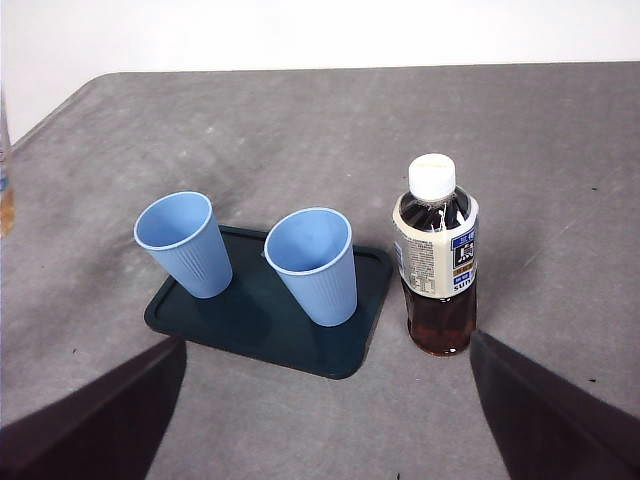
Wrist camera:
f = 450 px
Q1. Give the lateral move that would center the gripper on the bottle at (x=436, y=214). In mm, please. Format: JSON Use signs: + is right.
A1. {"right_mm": 73}

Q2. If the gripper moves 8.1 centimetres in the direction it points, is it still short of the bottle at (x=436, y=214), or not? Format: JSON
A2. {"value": true}

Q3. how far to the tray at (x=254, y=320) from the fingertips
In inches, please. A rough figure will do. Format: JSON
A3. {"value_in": 15}

